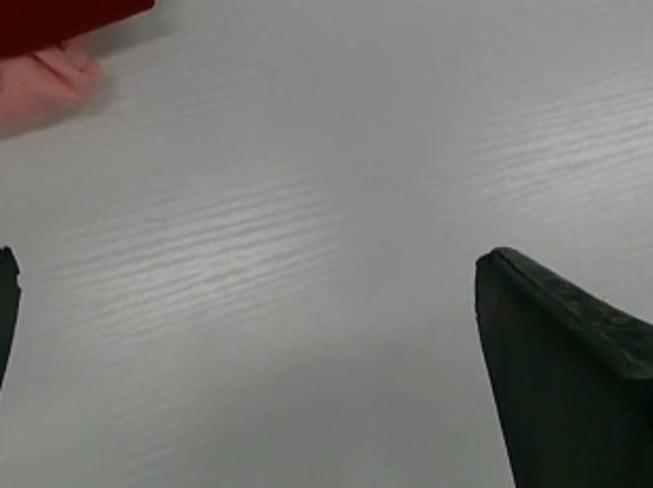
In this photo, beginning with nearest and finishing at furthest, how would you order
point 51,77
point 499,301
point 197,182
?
1. point 499,301
2. point 51,77
3. point 197,182

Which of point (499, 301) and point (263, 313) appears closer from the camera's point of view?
point (499, 301)

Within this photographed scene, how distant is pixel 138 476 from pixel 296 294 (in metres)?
0.089

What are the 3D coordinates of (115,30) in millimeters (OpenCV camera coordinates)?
(-87, -87, 328)

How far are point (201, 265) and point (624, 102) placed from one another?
0.182 m

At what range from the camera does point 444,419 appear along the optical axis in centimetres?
32.0

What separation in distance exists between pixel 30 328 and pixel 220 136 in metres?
0.104

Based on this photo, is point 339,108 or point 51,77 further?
point 339,108

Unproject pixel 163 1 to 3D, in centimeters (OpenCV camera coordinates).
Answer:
(-6.7, -10.0, 33.0)

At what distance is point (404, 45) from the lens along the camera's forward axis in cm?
33.4

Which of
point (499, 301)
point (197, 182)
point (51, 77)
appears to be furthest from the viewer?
point (197, 182)

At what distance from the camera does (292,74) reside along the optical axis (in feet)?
1.084

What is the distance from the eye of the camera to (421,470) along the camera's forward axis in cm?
31.8

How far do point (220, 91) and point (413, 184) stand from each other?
85 millimetres

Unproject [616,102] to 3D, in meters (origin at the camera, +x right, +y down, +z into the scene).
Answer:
(0.117, -0.058, 0.336)

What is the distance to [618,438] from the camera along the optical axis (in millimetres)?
93

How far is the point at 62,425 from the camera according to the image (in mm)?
312

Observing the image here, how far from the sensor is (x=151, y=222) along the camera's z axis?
12.64 inches

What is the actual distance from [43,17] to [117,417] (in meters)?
0.150

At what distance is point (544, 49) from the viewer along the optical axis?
33.7cm

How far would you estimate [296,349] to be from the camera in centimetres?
31.9

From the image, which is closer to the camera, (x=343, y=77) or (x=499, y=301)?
(x=499, y=301)

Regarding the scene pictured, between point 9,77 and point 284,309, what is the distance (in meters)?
0.136
